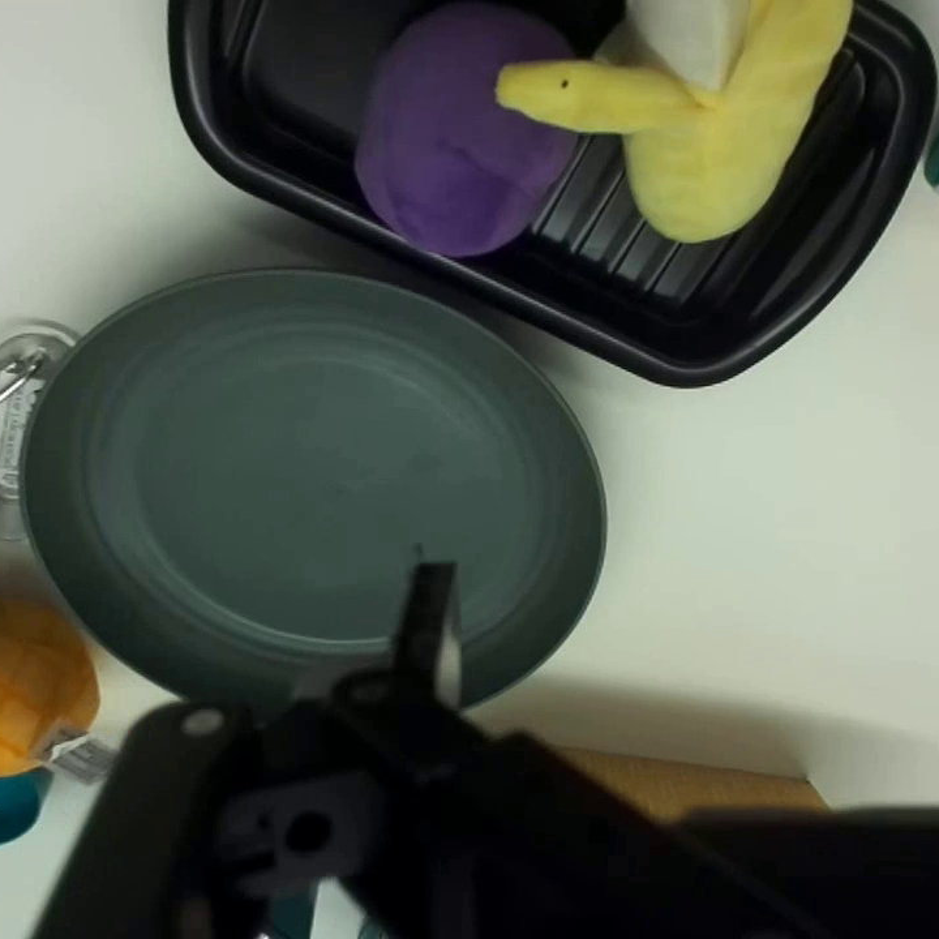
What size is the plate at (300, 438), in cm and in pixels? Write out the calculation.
Physical span ≈ 24.5 cm
Edge pixels: (26, 511), (597, 471)
Span in pixels = √((597 − 26)² + (511 − 471)²) = 572 px
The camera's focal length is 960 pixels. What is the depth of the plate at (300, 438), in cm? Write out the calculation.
Depth = focal length × physical span ÷ span in pixels = 960 × 24.5 ÷ 572 = 41.1 cm
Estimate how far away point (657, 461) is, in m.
0.44
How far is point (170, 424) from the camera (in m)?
0.43
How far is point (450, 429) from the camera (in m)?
0.43
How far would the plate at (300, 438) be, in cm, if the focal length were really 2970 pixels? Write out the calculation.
Depth = focal length × physical span ÷ span in pixels = 2970 × 24.5 ÷ 572 = 127.2 cm
